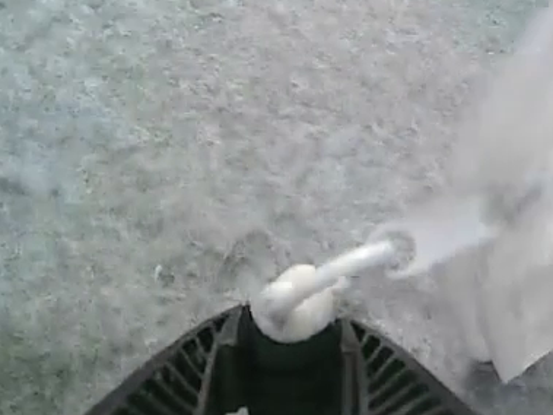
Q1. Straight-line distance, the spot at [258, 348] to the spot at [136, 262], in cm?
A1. 13.2 cm

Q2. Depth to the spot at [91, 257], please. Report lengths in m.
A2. 0.237 m

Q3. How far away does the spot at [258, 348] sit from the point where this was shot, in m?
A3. 0.118 m

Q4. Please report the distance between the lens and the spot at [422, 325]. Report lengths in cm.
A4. 26.1 cm

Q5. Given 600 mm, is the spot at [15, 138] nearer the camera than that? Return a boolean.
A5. True

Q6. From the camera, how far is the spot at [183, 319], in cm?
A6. 23.4 cm

